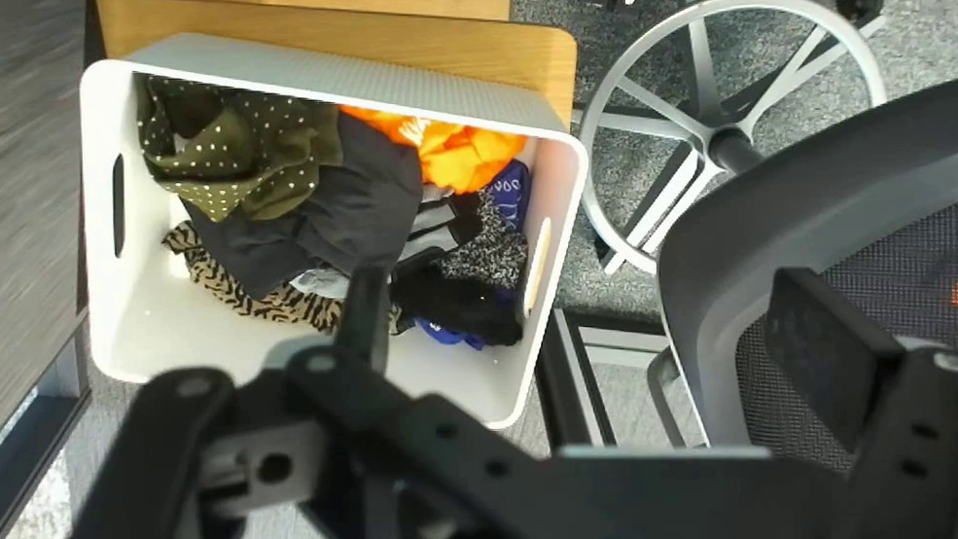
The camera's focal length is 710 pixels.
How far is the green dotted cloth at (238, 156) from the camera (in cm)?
58.7
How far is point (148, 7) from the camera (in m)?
0.666
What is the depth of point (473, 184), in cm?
68.0
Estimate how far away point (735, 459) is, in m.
0.096
